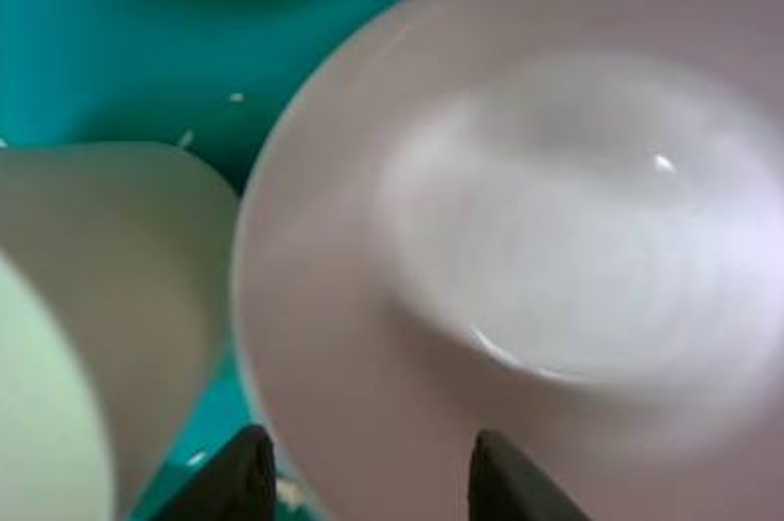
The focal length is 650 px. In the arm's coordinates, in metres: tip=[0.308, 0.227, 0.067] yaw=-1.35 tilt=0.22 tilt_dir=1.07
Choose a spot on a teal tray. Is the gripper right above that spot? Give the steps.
Teal tray: at (52, 58)
Going straight down, the gripper lands at: (409, 313)
Gap right in the image ≈ -0.093 m
Gap up in the image ≈ 0.055 m
Image right, in the arm's axes = (cos(yaw), sin(yaw)) = (cos(-1.35), sin(-1.35)) = (0.219, -0.976)
Image up, in the arm's axes = (-sin(yaw), cos(yaw)) = (0.976, 0.219)
Move = gap right * image right + gap up * image up = -0.093 * (0.219, -0.976) + 0.055 * (0.976, 0.219) = (0.033, 0.103) m
Target = tip + move = (0.308, 0.227) + (0.033, 0.103) = (0.341, 0.330) m
Length of the move = sqrt(0.033^2 + 0.103^2) = 0.108 m
Lined up (within 0.02 m)? 0.108 >= 0.02, so no
